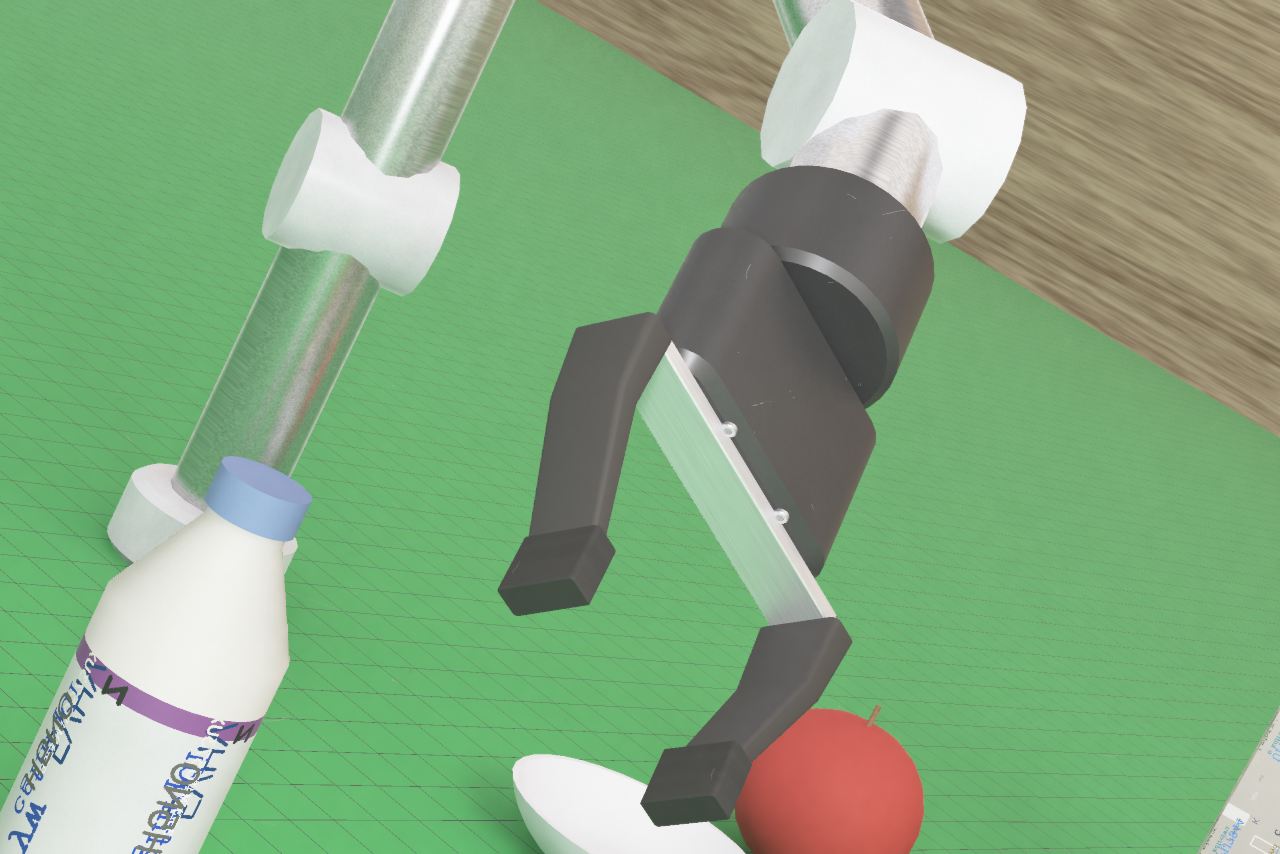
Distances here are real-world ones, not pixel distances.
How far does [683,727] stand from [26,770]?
0.59 metres

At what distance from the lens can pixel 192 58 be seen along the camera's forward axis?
8.682 ft

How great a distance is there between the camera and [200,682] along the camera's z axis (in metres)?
0.92

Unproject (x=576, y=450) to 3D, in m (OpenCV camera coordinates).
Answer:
(-0.017, 0.006, 0.829)

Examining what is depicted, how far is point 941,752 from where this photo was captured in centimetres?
167.4

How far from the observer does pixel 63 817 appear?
0.93 meters

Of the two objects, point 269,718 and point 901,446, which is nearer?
point 269,718

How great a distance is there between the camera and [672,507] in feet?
6.29

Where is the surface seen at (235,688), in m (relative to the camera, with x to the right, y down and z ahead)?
(-0.122, 0.079, 0.920)

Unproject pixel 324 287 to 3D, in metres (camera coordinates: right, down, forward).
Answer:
(-0.136, -0.060, 1.312)

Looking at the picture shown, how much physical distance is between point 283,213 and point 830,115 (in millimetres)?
385

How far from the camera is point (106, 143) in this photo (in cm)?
214.5

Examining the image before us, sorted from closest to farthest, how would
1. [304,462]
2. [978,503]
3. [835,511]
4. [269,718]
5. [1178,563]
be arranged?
[835,511]
[269,718]
[304,462]
[978,503]
[1178,563]

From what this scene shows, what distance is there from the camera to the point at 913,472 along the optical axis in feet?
7.92

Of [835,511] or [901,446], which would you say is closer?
[835,511]

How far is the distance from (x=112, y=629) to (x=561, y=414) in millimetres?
172

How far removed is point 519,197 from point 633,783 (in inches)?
59.94

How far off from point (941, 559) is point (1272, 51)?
189.2 cm

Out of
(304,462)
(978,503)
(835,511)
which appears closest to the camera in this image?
(835,511)

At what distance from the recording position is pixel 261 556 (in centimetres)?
92.5

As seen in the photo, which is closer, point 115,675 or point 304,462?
point 115,675

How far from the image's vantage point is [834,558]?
2.00 meters

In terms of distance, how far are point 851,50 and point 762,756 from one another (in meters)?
0.44
